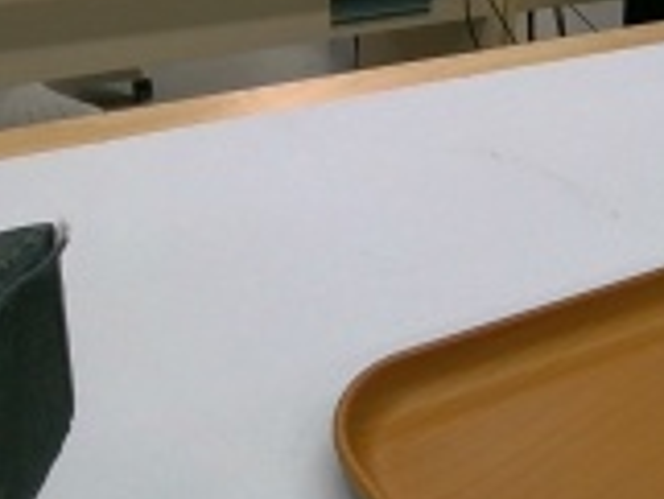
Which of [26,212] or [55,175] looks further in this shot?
[55,175]

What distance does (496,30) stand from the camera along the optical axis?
1.697 metres

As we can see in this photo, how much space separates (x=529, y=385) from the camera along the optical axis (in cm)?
24.6

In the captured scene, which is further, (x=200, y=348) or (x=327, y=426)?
(x=200, y=348)

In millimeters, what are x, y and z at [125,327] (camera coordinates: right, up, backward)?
(-64, -24, -278)

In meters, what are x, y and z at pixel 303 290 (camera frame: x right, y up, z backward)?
(-0.009, -0.013, -0.296)

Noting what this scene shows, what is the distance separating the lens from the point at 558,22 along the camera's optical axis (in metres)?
1.755

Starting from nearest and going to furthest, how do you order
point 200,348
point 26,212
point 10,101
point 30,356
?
point 30,356 → point 200,348 → point 26,212 → point 10,101

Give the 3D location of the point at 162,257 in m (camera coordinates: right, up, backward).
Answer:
(-0.059, -0.003, -0.316)

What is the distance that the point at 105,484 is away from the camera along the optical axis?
218 mm

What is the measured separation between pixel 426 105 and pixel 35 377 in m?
0.383

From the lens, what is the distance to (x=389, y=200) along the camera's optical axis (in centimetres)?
35.4

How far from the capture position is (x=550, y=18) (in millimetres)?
1738

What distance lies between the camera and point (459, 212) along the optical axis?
346mm

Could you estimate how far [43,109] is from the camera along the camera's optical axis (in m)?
1.832

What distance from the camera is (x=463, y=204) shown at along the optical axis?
1.150 feet

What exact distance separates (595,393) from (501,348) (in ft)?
0.093

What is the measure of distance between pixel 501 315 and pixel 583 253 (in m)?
0.052

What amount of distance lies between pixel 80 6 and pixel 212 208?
3.690ft

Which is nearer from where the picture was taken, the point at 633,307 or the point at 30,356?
the point at 30,356

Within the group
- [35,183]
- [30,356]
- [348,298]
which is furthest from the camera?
[35,183]

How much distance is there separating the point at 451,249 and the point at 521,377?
0.080 meters

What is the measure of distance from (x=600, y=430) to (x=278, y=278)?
0.120 meters
